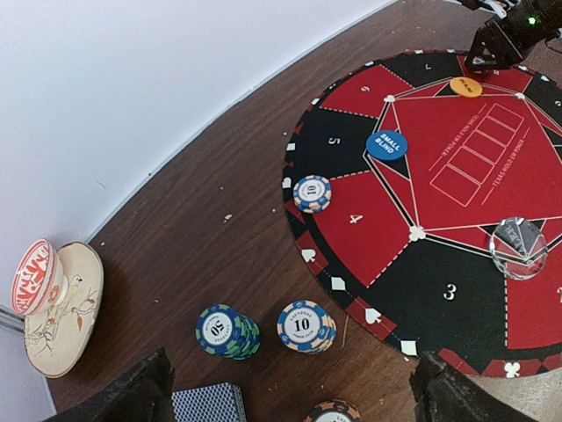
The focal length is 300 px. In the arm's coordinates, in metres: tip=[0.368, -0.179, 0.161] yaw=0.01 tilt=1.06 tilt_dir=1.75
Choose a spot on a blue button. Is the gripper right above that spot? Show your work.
Blue button: pixel (387, 145)
Where the gripper would land: (342, 387)
Gap right in the picture ≈ 0.074 m
Gap up in the picture ≈ 0.243 m
Picture right, in the arm's axes = (cos(yaw), sin(yaw)) = (cos(0.01), sin(0.01)) = (1.000, 0.010)
Picture up, in the arm's axes = (-sin(yaw), cos(yaw)) = (-0.010, 1.000)
Move = gap right × picture right + gap up × picture up = 0.074 × (1.000, 0.010) + 0.243 × (-0.010, 1.000) = (0.072, 0.244) m
New position = tip + move = (0.368, -0.179) + (0.072, 0.244) = (0.440, 0.065) m
Distance to move = √(0.072² + 0.244²) = 0.254 m
Lined up (within 0.02 m)? 0.254 ≥ 0.02, so no
